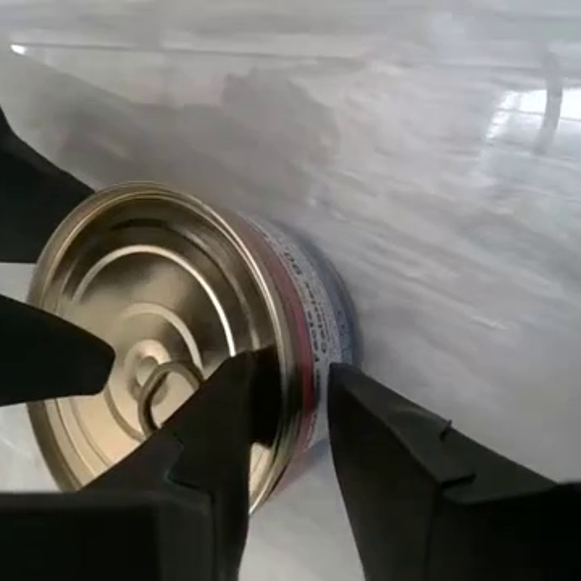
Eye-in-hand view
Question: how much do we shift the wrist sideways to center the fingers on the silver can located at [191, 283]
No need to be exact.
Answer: Looks like 2 cm to the left.

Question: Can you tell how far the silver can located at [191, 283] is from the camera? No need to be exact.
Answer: About 11 cm from the camera.

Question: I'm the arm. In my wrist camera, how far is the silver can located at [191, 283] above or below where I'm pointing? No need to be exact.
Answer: It's 2 cm up.

